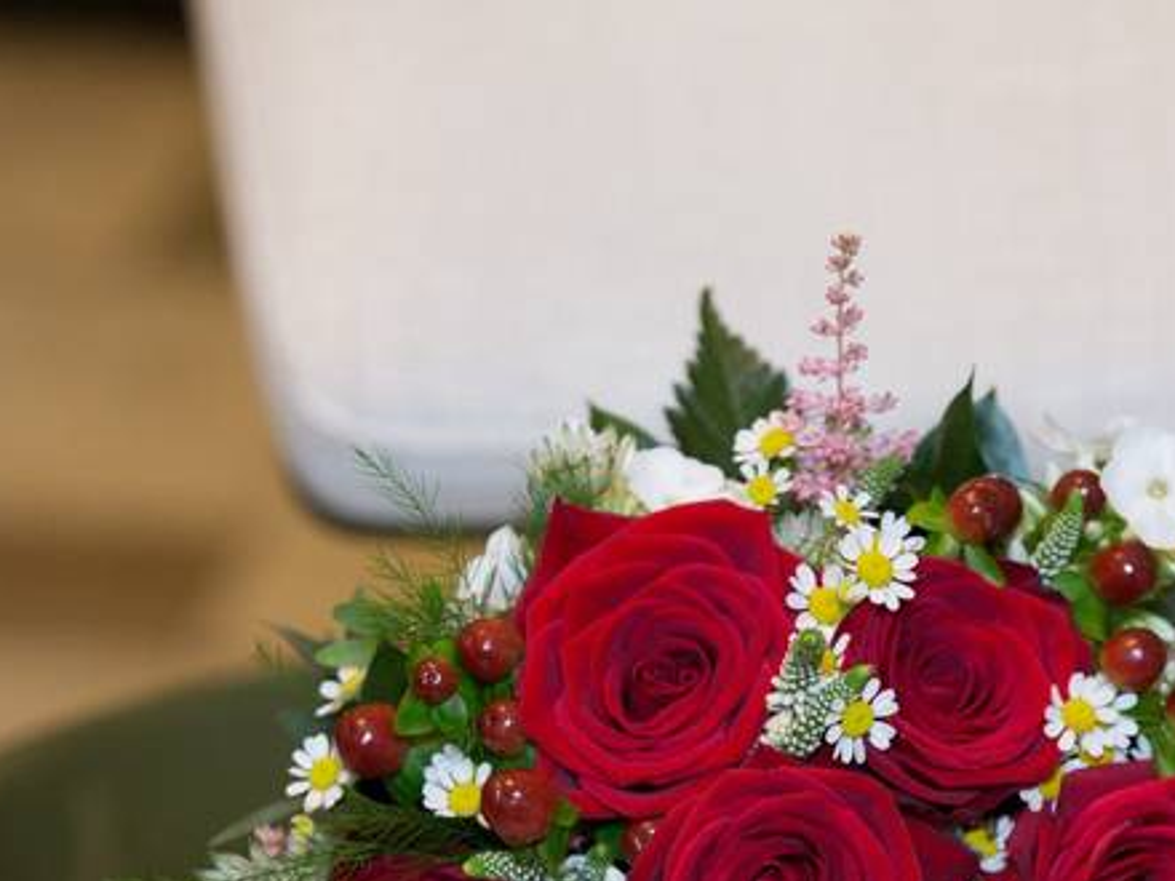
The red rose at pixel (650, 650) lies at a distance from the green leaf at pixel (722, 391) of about 12 cm.
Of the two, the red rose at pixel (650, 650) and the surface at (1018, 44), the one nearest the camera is the red rose at pixel (650, 650).
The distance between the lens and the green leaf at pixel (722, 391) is 116 cm.
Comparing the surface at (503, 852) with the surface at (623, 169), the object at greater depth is the surface at (623, 169).
